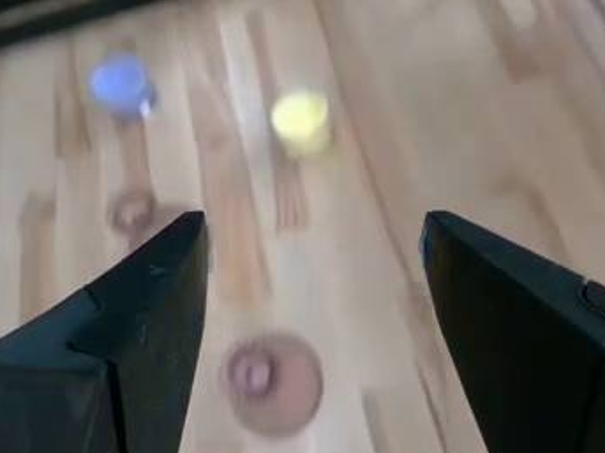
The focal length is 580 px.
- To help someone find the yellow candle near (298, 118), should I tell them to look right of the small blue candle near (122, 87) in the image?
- yes
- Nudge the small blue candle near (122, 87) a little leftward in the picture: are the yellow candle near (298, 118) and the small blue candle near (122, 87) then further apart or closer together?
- further apart
